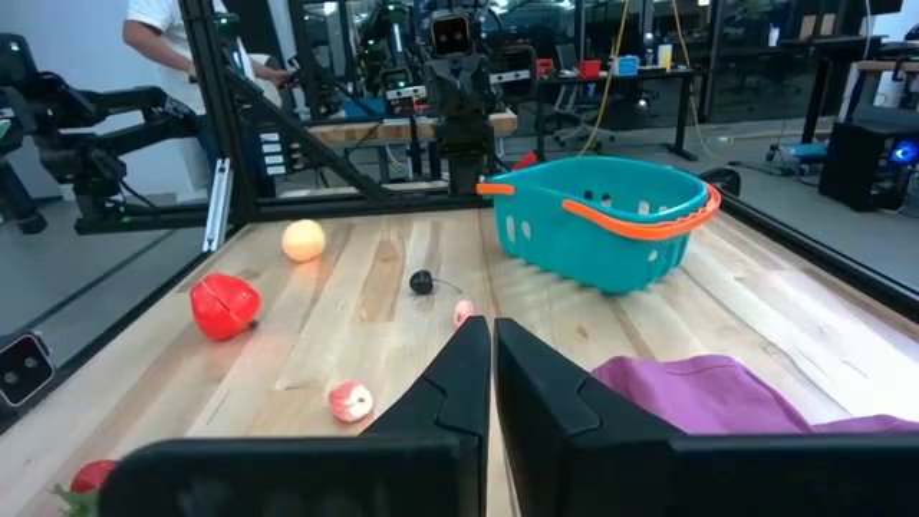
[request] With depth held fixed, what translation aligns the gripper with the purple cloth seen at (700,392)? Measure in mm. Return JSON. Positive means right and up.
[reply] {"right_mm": 153, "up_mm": -142}
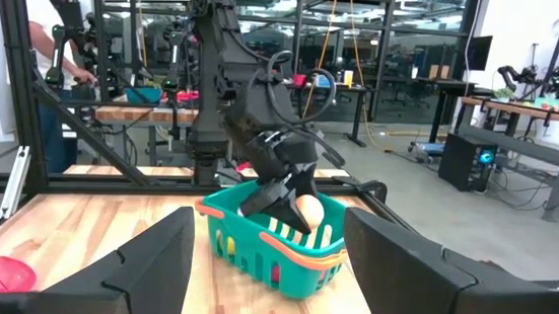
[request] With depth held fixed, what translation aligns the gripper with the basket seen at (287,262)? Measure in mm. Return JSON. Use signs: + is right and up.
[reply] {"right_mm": 38, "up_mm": -209}
